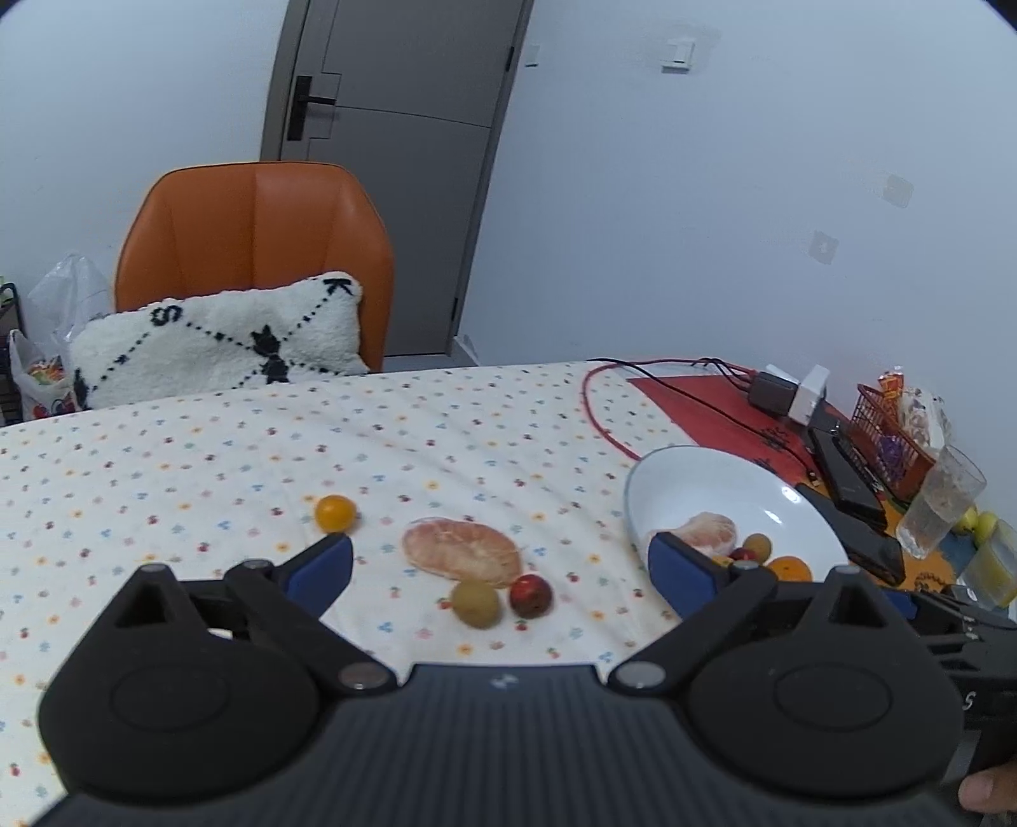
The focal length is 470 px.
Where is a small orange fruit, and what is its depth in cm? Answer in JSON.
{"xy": [335, 513], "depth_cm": 27.4}
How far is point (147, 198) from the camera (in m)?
0.523
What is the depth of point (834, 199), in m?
0.655
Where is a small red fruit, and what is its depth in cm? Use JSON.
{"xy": [531, 595], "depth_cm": 25.1}
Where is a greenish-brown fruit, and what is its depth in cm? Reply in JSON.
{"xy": [475, 603], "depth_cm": 24.2}
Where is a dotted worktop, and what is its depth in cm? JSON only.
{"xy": [191, 458], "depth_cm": 29.7}
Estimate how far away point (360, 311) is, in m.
0.757
